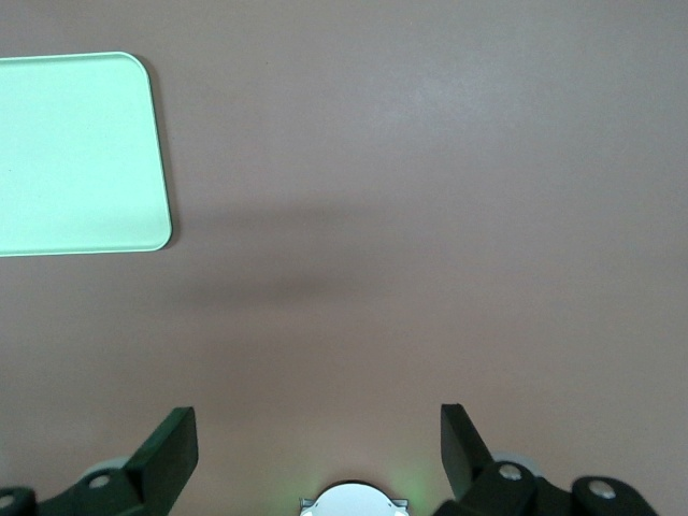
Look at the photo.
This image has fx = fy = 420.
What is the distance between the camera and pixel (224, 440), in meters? 0.687 m
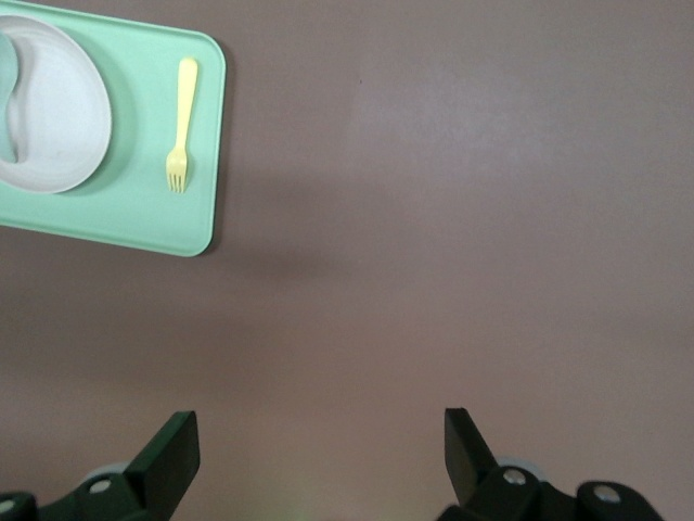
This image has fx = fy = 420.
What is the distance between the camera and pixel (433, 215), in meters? 0.516 m
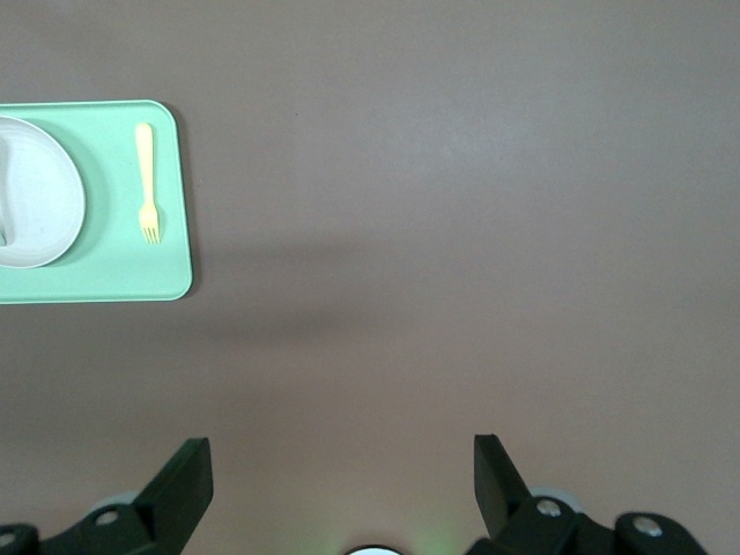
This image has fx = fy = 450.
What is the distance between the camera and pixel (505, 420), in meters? 0.657 m
